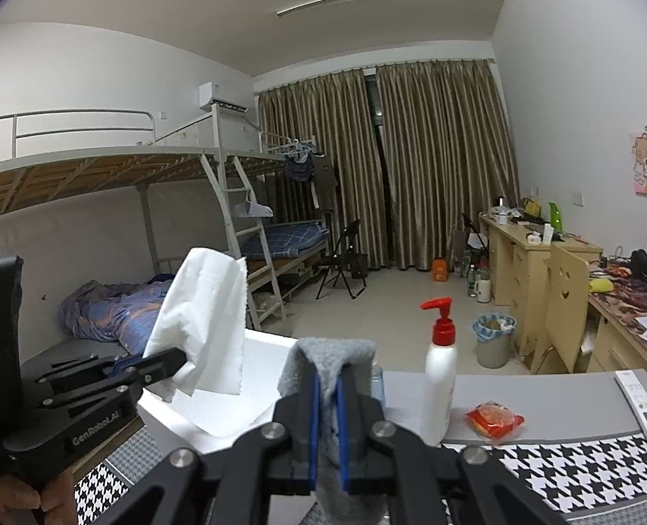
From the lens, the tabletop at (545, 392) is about 0.356 meters away.
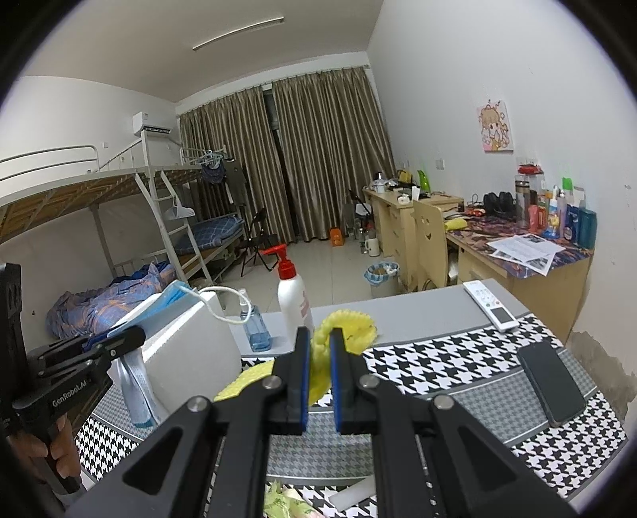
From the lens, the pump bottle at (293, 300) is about 0.372 meters away.
